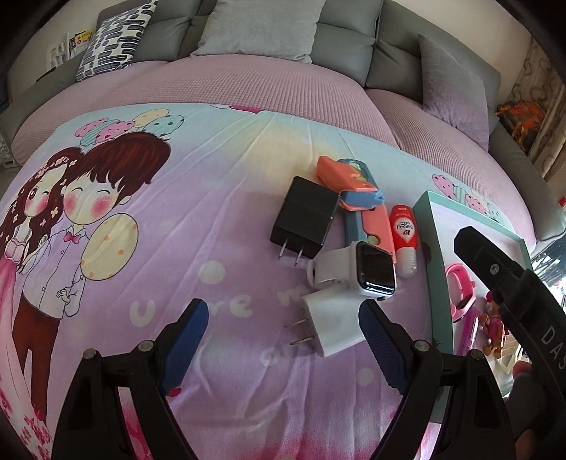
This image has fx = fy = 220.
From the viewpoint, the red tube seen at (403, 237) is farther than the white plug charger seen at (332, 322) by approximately 5.2 centimetres.
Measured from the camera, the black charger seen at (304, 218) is 15.4 centimetres away.
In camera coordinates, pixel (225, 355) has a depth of 12.2 centimetres.
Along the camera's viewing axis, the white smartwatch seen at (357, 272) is 11.8 centimetres out.
